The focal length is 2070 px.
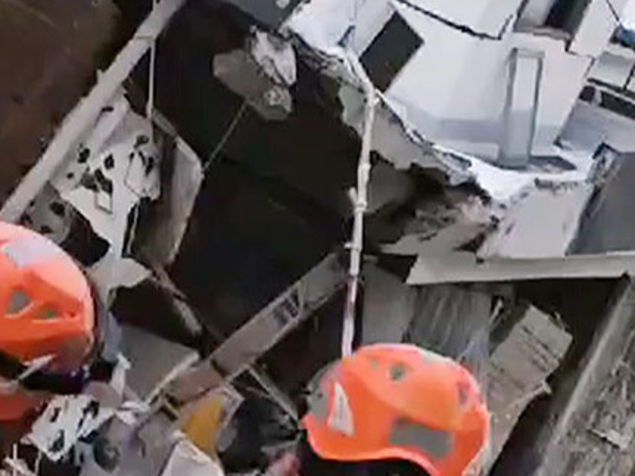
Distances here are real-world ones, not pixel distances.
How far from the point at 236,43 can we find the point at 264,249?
74cm

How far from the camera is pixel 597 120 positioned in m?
3.31

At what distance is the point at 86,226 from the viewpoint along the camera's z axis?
6836 mm

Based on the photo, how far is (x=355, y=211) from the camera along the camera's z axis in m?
5.78

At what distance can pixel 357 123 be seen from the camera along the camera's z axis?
6707 millimetres

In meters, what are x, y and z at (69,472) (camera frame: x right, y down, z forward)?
(-0.87, 0.82, 7.22)

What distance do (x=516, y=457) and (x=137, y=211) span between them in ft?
19.2

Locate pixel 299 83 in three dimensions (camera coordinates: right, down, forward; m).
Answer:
(-0.06, -0.51, 6.82)

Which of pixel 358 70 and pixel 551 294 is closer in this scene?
pixel 551 294

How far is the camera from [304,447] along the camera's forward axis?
6.96 ft

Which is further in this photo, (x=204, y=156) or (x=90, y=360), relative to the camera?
(x=204, y=156)

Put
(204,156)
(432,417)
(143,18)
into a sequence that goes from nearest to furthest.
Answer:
(432,417)
(143,18)
(204,156)

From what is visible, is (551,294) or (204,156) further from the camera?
(204,156)

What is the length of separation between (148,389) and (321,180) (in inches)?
50.3

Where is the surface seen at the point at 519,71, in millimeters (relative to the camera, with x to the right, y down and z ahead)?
(541, -449, 5710)

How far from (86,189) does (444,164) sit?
1.25 meters

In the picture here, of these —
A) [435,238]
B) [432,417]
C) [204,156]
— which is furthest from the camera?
[204,156]

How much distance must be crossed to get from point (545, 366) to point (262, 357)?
5.65 meters

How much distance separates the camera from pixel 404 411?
1.89 meters

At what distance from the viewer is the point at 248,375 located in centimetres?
757

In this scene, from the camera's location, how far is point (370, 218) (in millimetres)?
6763

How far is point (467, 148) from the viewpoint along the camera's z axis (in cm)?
677

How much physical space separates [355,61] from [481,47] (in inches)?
108
